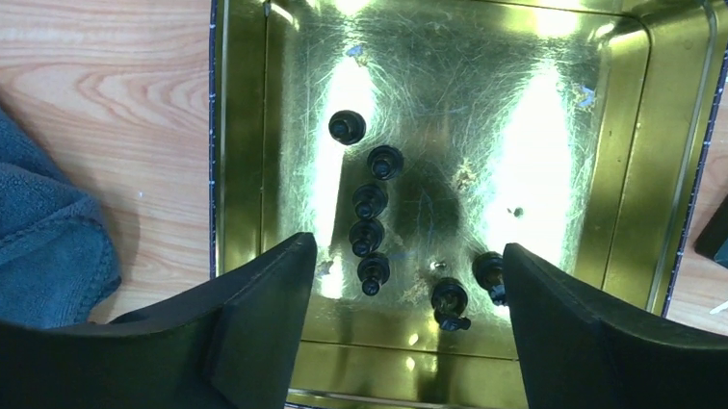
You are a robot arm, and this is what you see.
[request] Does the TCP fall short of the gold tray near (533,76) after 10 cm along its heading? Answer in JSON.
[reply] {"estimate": false}
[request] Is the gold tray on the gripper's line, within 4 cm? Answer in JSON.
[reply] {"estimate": false}
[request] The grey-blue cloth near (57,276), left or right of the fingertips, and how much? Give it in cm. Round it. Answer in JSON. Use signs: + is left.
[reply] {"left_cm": 16}
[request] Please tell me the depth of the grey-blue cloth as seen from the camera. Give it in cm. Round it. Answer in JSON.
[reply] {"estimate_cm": 19}
